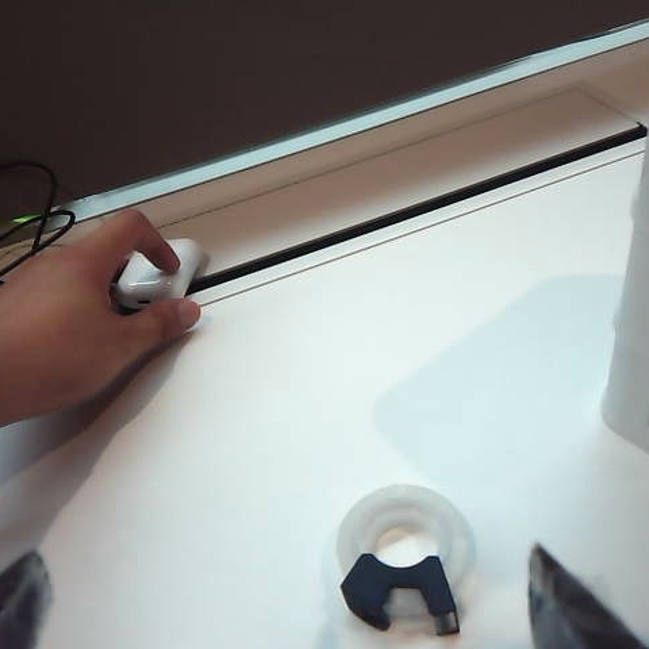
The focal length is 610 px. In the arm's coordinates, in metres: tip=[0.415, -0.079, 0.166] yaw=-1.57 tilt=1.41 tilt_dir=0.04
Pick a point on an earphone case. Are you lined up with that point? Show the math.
Earphone case: at (156, 275)
Spot straight below the gripper: below the picture
Gap right in the picture: about -0.125 m
Gap up in the picture: about 0.249 m
Picture right, in the arm's axes = (cos(yaw), sin(yaw)) = (cos(-1.57), sin(-1.57)) = (0.001, -1.000)
Picture up, in the arm's axes = (-sin(yaw), cos(yaw)) = (1.000, 0.001)
Move = gap right * picture right + gap up * picture up = -0.125 * (0.001, -1.000) + 0.249 * (1.000, 0.001) = (0.249, 0.125) m
New position = tip + move = (0.415, -0.079) + (0.249, 0.125) = (0.664, 0.046) m
Length of the move = sqrt(0.249^2 + 0.125^2) = 0.279 m
Lined up (within 0.02 m)? 0.279 >= 0.02, so no
